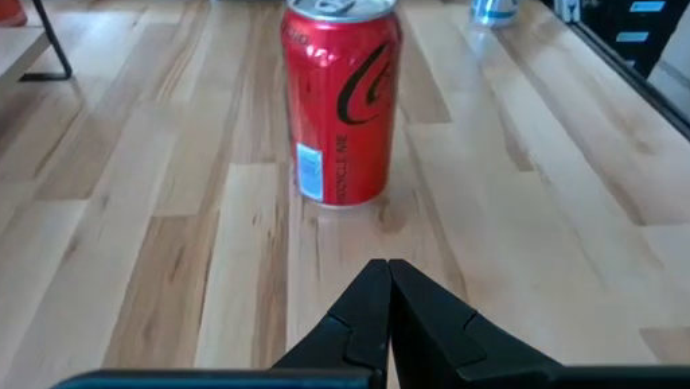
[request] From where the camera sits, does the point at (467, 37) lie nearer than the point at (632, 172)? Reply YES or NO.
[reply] NO
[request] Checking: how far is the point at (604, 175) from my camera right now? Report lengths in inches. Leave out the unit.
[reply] 12.2
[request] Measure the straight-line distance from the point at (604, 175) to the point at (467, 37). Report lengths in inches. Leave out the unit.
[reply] 9.4
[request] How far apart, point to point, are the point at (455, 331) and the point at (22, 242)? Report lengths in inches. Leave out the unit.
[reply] 11.2
